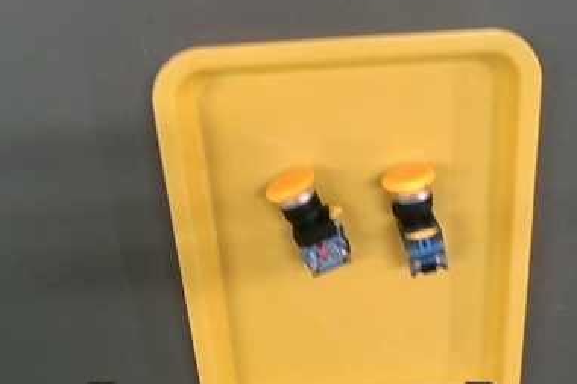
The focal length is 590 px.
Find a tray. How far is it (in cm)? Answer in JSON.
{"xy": [363, 349], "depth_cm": 50.5}
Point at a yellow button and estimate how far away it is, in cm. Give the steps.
Position in the image: (403, 179)
Endpoints: (383, 188), (433, 171)
Size in the image = √((433 - 383)² + (188 - 171)²) = 53 px
Physical size ≈ 3.8 cm
Depth = focal length × physical size / size in the image = 590 × 3.8 / 53 = 42.3 cm
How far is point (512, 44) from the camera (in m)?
0.390
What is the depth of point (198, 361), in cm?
47.5
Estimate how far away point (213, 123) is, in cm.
43.1
